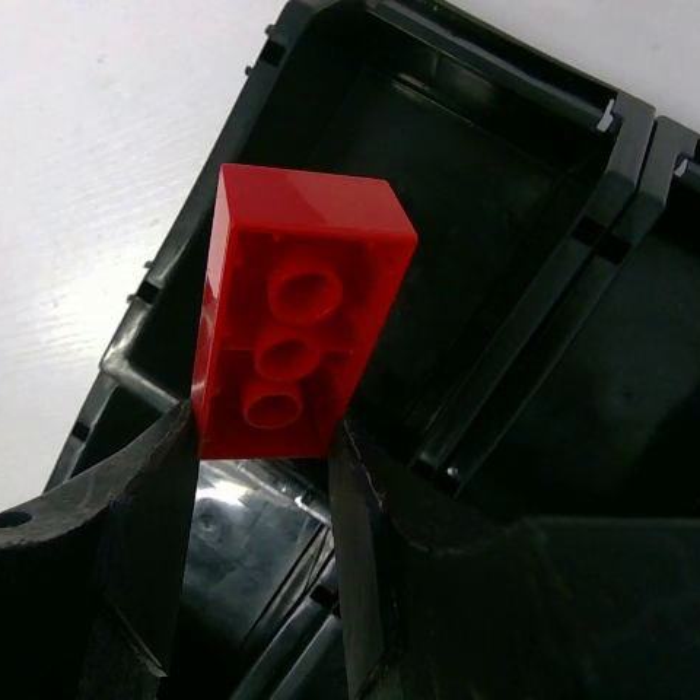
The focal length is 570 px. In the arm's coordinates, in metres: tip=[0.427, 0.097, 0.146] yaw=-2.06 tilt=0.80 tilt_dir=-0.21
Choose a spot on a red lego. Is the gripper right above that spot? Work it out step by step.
Red lego: pixel (309, 254)
Where the gripper would land: (263, 418)
Gap right in the picture ≈ 0.023 m
Gap up in the picture ≈ 0.040 m
Picture right, in the arm's axes = (cos(yaw), sin(yaw)) = (cos(-2.06), sin(-2.06)) = (-0.470, -0.883)
Picture up, in the arm's axes = (-sin(yaw), cos(yaw)) = (0.883, -0.470)
Move = gap right * picture right + gap up * picture up = 0.023 * (-0.470, -0.883) + 0.040 * (0.883, -0.470) = (0.025, -0.039) m
Target = tip + move = (0.427, 0.097) + (0.025, -0.039) = (0.452, 0.058) m
Length of the move = sqrt(0.025^2 + (-0.039)^2) = 0.046 m
Lined up (within 0.02 m)? 0.046 >= 0.02, so no
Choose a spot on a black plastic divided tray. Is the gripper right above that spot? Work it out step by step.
Black plastic divided tray: pixel (498, 397)
Where the gripper would land: (263, 418)
Gap right in the picture ≈ 0.060 m
Gap up in the picture ≈ 0.000 m
Picture right, in the arm's axes = (cos(yaw), sin(yaw)) = (cos(-2.06), sin(-2.06)) = (-0.470, -0.883)
Picture up, in the arm's axes = (-sin(yaw), cos(yaw)) = (0.883, -0.470)
Move = gap right * picture right + gap up * picture up = 0.060 * (-0.470, -0.883) + 0.000 * (0.883, -0.470) = (-0.028, -0.053) m
Target = tip + move = (0.427, 0.097) + (-0.028, -0.053) = (0.399, 0.044) m
Length of the move = sqrt((-0.028)^2 + (-0.053)^2) = 0.060 m
Lined up (within 0.02 m)? 0.060 >= 0.02, so no
